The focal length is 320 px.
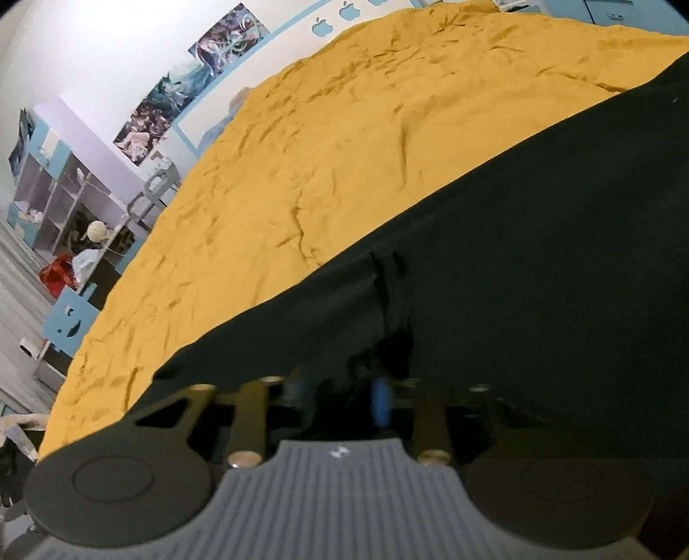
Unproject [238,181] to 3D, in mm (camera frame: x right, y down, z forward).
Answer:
(-292, -305, 865)

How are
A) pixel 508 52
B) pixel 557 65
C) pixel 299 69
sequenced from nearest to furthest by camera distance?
1. pixel 557 65
2. pixel 508 52
3. pixel 299 69

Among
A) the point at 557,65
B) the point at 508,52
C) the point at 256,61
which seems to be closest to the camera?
the point at 557,65

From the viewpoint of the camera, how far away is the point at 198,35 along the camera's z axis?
132.9 centimetres

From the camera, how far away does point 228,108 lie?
1.626 metres

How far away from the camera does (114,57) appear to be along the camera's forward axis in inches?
51.65

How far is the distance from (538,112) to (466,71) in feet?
0.793

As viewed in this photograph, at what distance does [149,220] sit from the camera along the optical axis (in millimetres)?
1786

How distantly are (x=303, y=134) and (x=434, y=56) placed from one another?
37.8cm

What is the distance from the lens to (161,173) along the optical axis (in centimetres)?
173.8

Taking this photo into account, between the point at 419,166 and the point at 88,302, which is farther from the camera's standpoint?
the point at 88,302

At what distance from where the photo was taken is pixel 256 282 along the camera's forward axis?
0.335 meters

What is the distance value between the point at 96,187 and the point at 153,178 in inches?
23.57

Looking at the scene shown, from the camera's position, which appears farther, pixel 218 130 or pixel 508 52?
pixel 218 130

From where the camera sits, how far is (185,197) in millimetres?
1067

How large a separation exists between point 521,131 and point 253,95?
4.642ft

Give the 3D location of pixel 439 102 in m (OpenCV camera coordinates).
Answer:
(0.121, -0.228, 0.339)

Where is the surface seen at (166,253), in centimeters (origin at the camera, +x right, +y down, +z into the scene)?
(-48.5, -9.9, 81.5)

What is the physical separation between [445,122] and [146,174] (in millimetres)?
2334

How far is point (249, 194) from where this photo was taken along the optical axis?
0.644 m

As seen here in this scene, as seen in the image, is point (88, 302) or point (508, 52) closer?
point (508, 52)

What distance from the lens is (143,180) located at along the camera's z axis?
1.993 metres

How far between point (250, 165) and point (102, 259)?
189.9 cm
